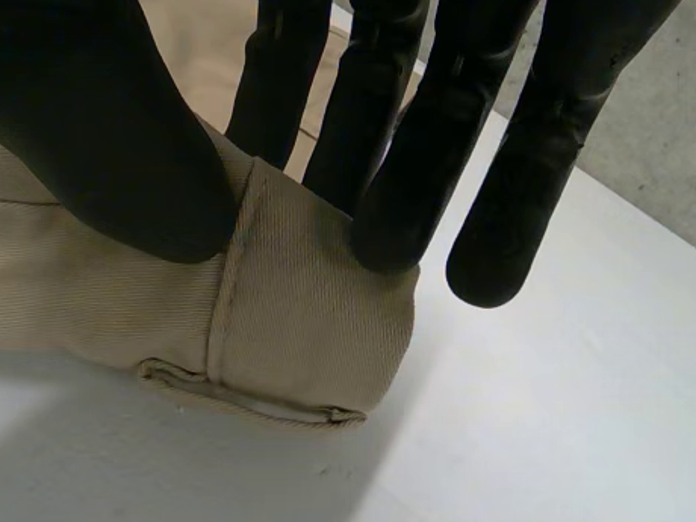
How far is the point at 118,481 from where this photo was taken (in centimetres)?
12.9

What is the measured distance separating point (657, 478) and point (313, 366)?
0.593 ft

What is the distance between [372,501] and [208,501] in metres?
0.048

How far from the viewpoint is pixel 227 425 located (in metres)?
0.156

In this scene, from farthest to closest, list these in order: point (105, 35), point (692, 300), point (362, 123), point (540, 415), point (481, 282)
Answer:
point (692, 300)
point (540, 415)
point (362, 123)
point (481, 282)
point (105, 35)

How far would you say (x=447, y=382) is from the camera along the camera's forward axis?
22.2 centimetres

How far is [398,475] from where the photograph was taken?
0.174 m

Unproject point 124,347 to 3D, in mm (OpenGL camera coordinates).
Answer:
(-52, -20, -134)

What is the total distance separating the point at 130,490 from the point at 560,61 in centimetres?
12.6

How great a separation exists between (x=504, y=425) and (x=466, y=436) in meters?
0.023

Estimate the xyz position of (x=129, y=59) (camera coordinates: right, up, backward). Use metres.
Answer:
(-0.026, 0.024, -0.069)

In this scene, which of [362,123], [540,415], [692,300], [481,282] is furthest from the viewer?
[692,300]

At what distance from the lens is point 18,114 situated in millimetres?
66

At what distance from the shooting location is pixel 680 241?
2.007 ft

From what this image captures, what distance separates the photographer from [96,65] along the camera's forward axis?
6.6 cm

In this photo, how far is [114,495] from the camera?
0.415 ft

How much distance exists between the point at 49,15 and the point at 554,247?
37.0cm

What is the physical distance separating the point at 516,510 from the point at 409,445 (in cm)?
4.1

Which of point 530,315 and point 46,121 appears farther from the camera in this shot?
point 530,315

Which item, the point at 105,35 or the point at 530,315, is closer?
the point at 105,35

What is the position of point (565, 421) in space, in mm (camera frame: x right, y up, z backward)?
(86, -64, -241)

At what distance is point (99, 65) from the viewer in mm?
66

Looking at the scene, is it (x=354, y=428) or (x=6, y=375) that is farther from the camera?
(x=354, y=428)
